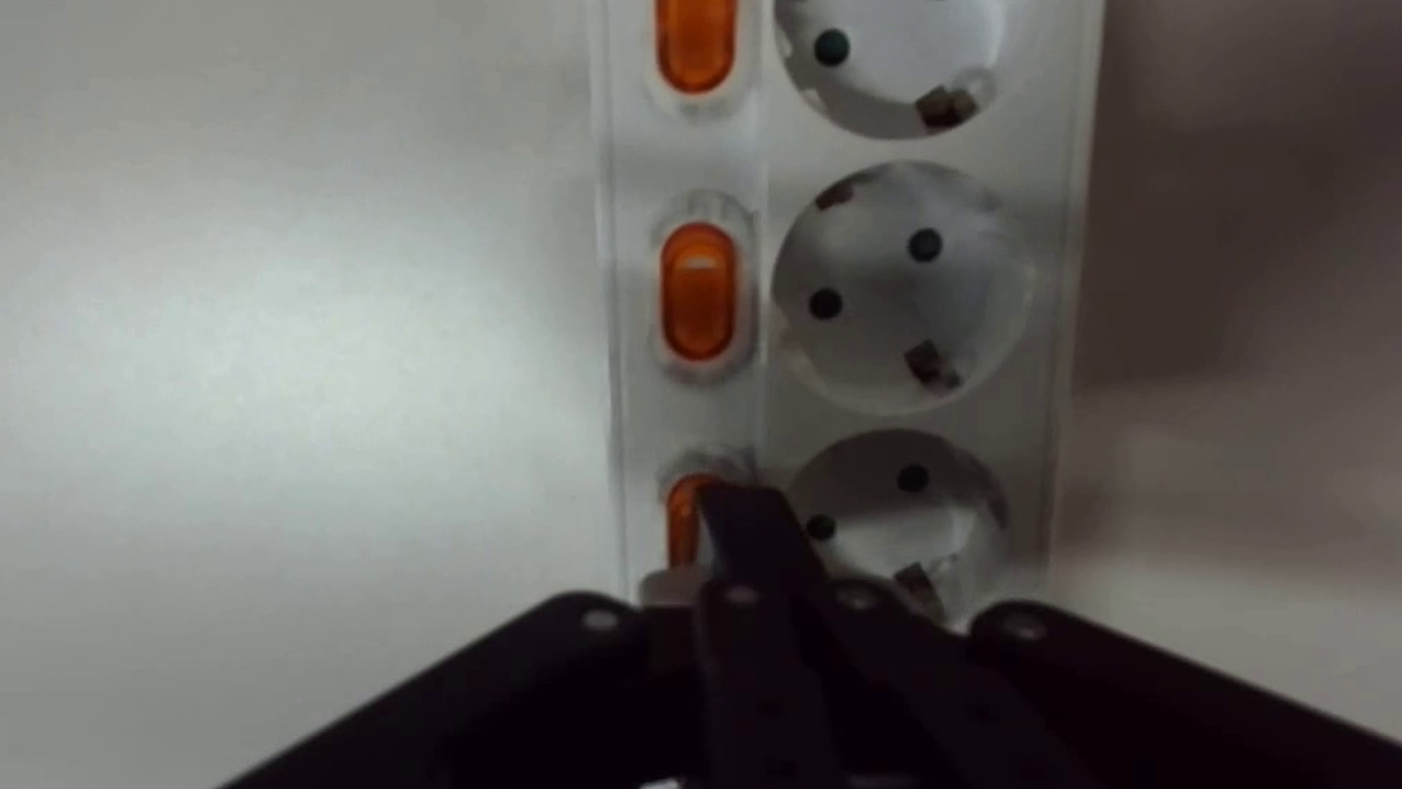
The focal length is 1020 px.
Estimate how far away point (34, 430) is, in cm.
23.2
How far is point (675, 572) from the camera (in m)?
0.157
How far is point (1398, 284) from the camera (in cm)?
19.4
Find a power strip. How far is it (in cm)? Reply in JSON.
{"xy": [849, 75], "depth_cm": 16.9}
